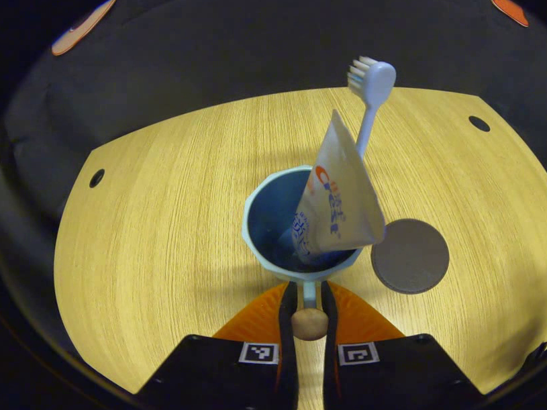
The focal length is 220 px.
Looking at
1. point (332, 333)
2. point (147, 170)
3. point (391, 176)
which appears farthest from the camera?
point (147, 170)

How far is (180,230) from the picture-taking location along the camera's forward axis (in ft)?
0.902

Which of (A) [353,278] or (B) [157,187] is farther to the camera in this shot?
(B) [157,187]

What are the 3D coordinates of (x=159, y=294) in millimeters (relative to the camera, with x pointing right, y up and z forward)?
(-157, -133, 233)

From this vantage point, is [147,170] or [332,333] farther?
[147,170]

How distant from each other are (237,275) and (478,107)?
657 millimetres

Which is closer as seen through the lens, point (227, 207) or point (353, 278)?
point (353, 278)

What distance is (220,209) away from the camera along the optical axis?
0.915 ft

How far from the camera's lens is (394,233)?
213mm

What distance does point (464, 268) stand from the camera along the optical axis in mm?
170

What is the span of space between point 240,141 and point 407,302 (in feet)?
1.140

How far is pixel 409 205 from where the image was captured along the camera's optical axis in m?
0.227

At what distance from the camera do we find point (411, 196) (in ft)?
0.761

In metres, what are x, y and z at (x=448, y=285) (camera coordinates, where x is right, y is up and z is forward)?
(0.193, -0.109, 0.167)

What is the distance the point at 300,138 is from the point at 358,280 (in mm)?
243

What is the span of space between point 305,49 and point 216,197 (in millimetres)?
325

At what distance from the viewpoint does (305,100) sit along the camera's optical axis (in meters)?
0.363

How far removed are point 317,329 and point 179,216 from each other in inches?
10.09

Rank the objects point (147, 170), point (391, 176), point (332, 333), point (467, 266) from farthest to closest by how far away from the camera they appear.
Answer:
1. point (147, 170)
2. point (391, 176)
3. point (467, 266)
4. point (332, 333)

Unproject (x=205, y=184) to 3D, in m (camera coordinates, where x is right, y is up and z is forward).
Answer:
(-0.101, 0.033, 0.305)

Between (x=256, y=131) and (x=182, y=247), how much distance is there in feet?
0.776

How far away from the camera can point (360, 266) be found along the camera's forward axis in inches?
8.10

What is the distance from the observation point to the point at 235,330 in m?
0.079
